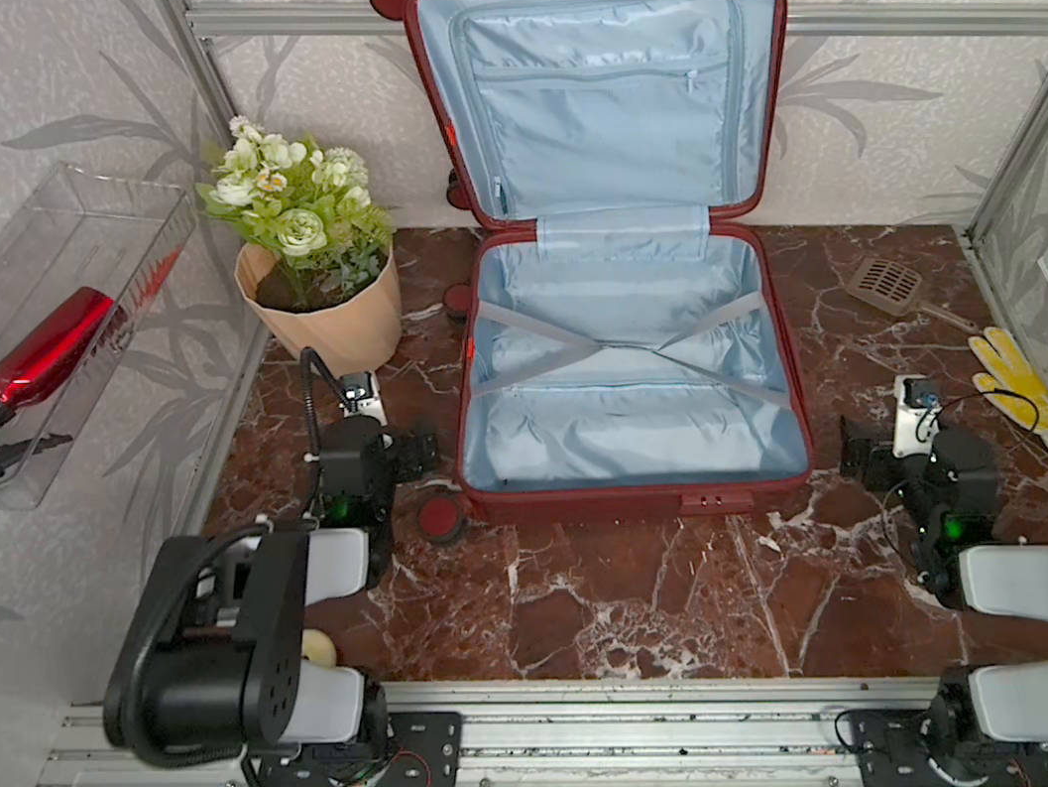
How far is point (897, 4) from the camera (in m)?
0.975
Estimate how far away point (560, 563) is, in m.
0.882
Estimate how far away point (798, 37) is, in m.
1.015
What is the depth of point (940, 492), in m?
0.729
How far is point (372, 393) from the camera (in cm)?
83.7
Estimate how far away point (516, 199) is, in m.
1.069
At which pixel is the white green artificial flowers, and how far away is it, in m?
(345, 237), 0.966 m
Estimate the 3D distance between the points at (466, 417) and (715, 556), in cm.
34.7
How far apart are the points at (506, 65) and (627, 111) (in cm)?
16.7
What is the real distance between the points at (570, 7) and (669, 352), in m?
0.437
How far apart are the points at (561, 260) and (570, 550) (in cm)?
42.2
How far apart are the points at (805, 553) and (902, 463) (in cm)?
16.9
